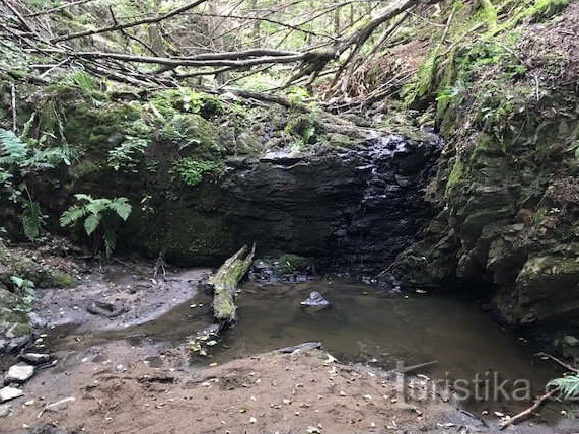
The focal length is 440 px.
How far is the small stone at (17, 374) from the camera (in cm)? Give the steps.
Edge pixels: (5, 374), (33, 374)
True span: about 26.6 cm
Span in pixels = 33 - 5 = 28 px
Depth = focal length * true span / span in pixels = 440 * 26.6 / 28 = 418.0 cm
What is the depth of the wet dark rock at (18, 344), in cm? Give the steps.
Edge pixels: (5, 346), (31, 338)
True span: about 28.4 cm
Span in pixels = sqrt((31 - 5)^2 + (346 - 338)^2) = 27 px
Depth = focal length * true span / span in pixels = 440 * 28.4 / 27 = 462.8 cm
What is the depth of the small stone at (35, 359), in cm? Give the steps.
Edge pixels: (19, 356), (51, 357)
True span: about 32.1 cm
Span in pixels = sqrt((51 - 19)^2 + (357 - 356)^2) = 32 px
Depth = focal length * true span / span in pixels = 440 * 32.1 / 32 = 441.4 cm
